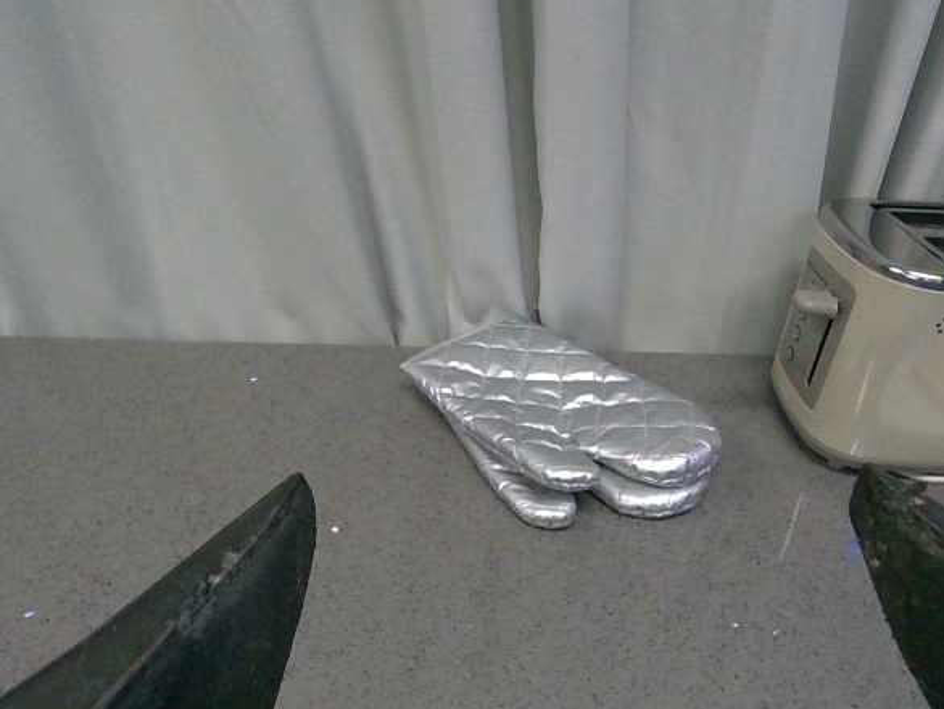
- the toaster along-axis offset from the jaw tips: 322 millimeters
- lateral correction for the toaster: Right: 269 millimeters
